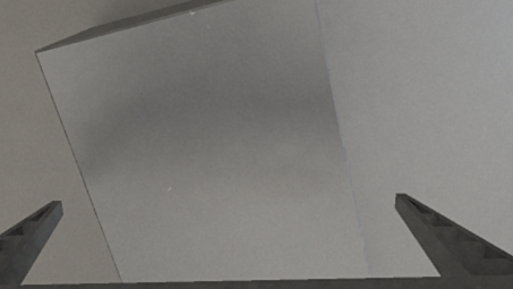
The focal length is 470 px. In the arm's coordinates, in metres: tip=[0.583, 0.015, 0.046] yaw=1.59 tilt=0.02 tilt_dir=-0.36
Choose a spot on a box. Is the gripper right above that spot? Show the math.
Box: pixel (212, 138)
Spot straight below the gripper: (228, 187)
Error right in the picture ≈ -0.005 m
Error up in the picture ≈ 0.017 m
Picture right, in the arm's axes = (cos(yaw), sin(yaw)) = (cos(1.59), sin(1.59)) = (-0.019, 1.000)
Picture up, in the arm's axes = (-sin(yaw), cos(yaw)) = (-1.000, -0.019)
Move = error right × picture right + error up × picture up = -0.005 × (-0.019, 1.000) + 0.017 × (-1.000, -0.019) = (-0.017, -0.005) m
Goal = tip + move = (0.583, 0.015) + (-0.017, -0.005) = (0.566, 0.010) m
Distance to move = √((-0.017)² + (-0.005)²) = 0.018 m
Lined up (within 0.02 m)? 0.018 < 0.02, so yes
